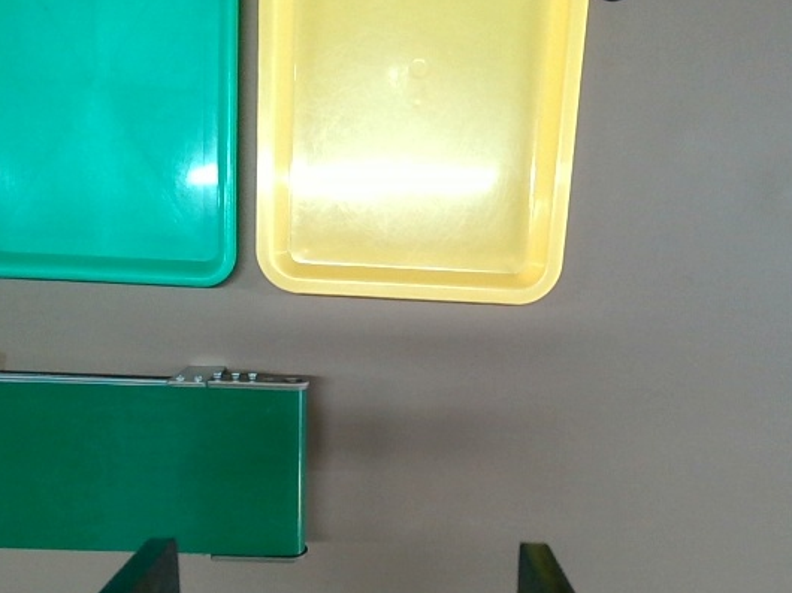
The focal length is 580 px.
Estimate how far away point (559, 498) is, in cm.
57.0
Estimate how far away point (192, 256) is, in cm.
52.2
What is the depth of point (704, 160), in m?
0.514
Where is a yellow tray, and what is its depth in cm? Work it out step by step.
Pixel: (420, 103)
Edges: (259, 141), (573, 144)
Span in the image = √((573 − 259)² + (144 − 141)²) = 314 px
Physical span ≈ 26.4 cm
Distance = focal length × physical span ÷ span in the image = 580 × 26.4 ÷ 314 = 48.8 cm
